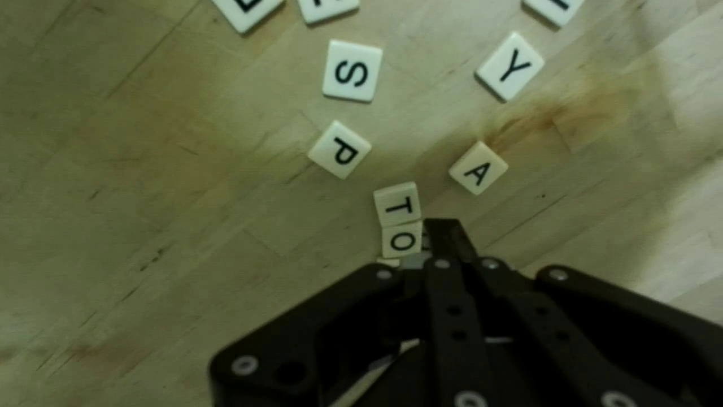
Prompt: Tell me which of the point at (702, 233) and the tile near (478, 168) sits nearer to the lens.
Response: Comparing how far the point at (702, 233) and the tile near (478, 168) are from the camera, the nearer is the tile near (478, 168).

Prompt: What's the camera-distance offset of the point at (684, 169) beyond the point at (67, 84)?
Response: Subtracting the depth of the point at (67, 84) from that of the point at (684, 169) gives 56 mm.

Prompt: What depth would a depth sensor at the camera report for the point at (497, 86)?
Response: The camera sees the point at (497, 86) at a depth of 154 mm.

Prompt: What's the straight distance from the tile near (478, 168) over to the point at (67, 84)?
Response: The straight-line distance between the tile near (478, 168) and the point at (67, 84) is 154 mm.

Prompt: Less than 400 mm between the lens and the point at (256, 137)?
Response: yes

